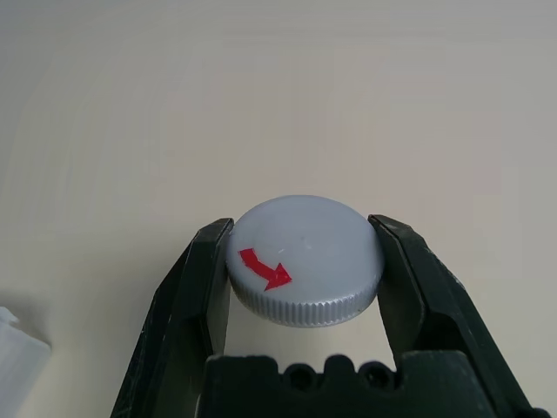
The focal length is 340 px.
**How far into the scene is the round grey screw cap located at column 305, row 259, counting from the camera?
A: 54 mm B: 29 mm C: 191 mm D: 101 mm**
D

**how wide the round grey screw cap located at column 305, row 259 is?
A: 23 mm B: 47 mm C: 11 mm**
B

